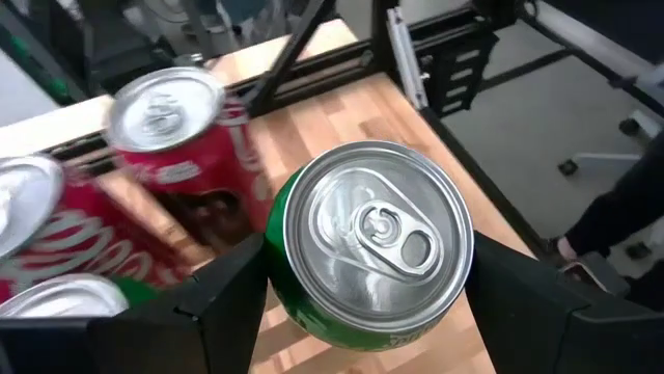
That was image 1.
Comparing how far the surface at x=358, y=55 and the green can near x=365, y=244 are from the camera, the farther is the surface at x=358, y=55.
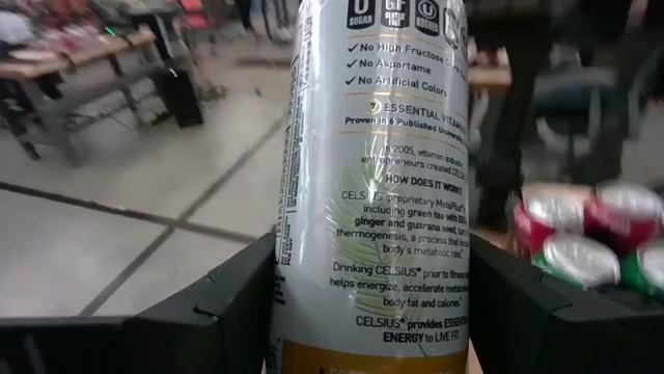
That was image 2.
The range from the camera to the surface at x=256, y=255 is 87 mm.
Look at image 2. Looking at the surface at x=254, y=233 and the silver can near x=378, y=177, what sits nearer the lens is the silver can near x=378, y=177.
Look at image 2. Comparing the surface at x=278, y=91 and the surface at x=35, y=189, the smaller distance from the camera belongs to the surface at x=35, y=189.
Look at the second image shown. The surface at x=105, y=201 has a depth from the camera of 2482 mm.
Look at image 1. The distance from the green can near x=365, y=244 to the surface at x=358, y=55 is 507 mm.
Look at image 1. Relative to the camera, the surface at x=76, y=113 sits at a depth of 575 mm.
